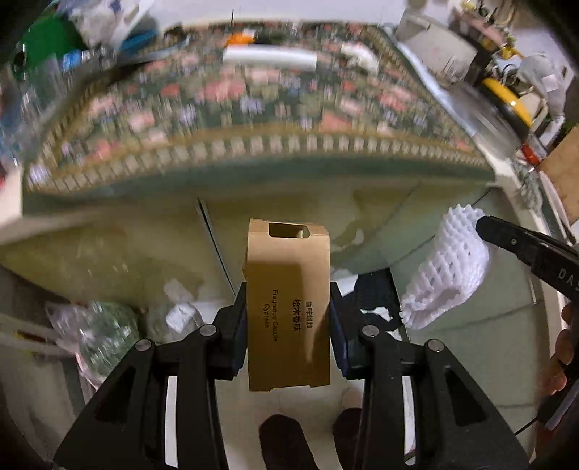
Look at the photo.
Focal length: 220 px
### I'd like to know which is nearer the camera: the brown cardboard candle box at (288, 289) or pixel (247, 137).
The brown cardboard candle box at (288, 289)

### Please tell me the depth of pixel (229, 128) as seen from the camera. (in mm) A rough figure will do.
183mm

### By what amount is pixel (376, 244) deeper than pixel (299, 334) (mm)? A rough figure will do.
436mm

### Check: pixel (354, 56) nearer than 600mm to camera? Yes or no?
Yes

